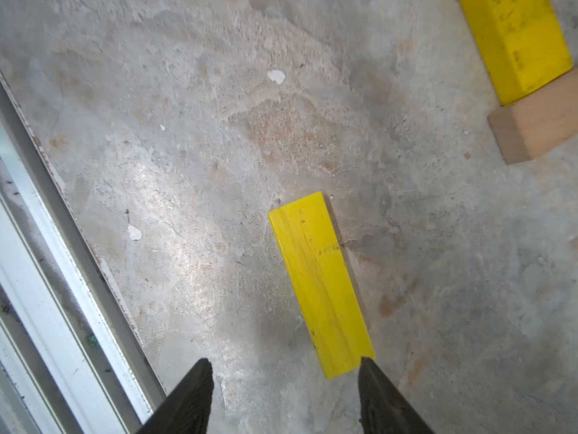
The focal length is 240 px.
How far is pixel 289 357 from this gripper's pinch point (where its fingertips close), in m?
0.055

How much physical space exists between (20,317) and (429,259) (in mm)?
239

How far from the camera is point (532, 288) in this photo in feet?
0.515

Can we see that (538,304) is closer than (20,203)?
No

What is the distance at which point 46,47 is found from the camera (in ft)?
0.423

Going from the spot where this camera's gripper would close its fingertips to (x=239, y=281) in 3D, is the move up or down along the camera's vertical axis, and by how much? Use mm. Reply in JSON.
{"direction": "up", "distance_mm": 21}

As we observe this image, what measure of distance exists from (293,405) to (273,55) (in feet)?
0.628

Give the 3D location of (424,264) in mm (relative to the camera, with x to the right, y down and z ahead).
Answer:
(83, 28, 150)

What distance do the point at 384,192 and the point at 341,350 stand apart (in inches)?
3.44

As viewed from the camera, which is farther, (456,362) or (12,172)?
(456,362)

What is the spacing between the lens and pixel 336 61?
0.145 m

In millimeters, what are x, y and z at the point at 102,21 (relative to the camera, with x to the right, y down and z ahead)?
(-100, -97, 132)

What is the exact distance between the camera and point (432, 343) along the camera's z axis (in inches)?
5.94

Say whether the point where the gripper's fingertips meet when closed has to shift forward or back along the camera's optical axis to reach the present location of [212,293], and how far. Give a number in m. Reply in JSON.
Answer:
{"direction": "forward", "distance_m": 0.045}

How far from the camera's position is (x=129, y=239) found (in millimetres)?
133

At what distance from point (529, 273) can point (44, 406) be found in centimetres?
30.0

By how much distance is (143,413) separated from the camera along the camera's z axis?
0.433 feet

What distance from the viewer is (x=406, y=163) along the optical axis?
0.149 m

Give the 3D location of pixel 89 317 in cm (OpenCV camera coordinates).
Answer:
(-11.2, 5.2, 12.9)

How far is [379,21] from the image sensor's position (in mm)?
147

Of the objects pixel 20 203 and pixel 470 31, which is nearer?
pixel 20 203

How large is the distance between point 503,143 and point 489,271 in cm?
7.3

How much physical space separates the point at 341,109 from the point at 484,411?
199 millimetres

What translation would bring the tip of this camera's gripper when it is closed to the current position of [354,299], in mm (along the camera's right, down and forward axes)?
(37, -14, 36)

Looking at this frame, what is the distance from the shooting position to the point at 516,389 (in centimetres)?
15.6
